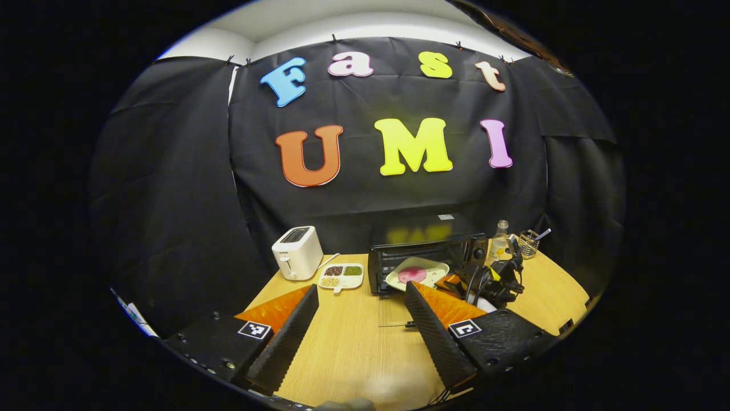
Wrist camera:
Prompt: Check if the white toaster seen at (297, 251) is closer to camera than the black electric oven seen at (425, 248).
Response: no

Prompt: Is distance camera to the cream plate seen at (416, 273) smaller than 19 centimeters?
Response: no

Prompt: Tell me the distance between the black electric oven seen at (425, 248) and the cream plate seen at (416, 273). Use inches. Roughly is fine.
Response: 4 inches

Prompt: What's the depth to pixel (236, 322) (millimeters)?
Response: 61 millimeters

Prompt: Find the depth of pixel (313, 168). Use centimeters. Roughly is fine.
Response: 72 centimeters

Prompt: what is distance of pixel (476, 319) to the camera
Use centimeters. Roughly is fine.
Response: 7 centimeters

